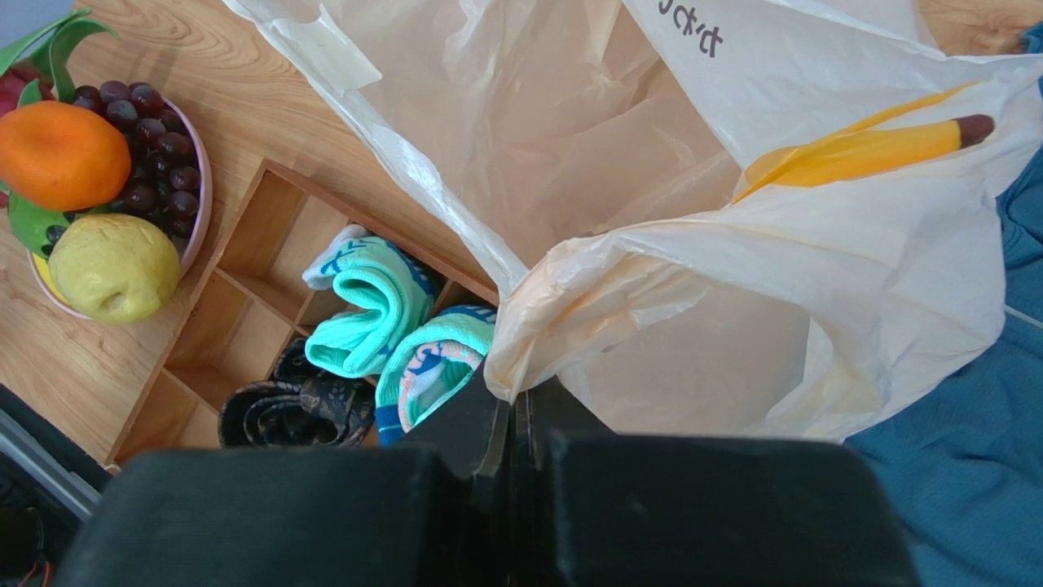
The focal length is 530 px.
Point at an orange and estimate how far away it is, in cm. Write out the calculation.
Position in the image: (63, 147)
Opposite edges: (66, 103), (66, 210)
Size in the image = 210 − 103 = 107 px
Real size ≈ 7.3 cm
Depth = focal length × real size / size in the image = 530 × 7.3 / 107 = 36.2 cm
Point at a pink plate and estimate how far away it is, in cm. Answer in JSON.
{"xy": [200, 227], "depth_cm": 41.5}
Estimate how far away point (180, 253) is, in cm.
41.8
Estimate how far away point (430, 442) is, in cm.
7.9
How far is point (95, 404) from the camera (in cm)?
45.9
